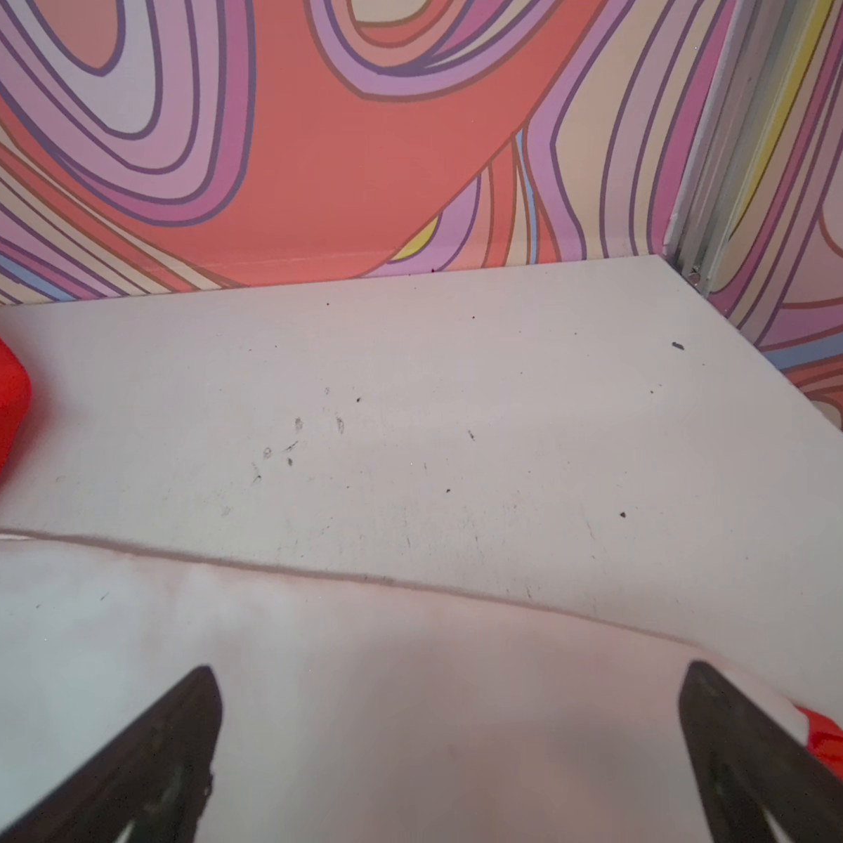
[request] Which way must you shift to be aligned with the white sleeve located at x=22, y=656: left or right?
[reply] left
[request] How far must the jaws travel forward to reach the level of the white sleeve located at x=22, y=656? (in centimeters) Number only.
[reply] 5.4
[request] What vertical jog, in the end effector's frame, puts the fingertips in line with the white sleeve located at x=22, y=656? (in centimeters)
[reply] 6.1 down
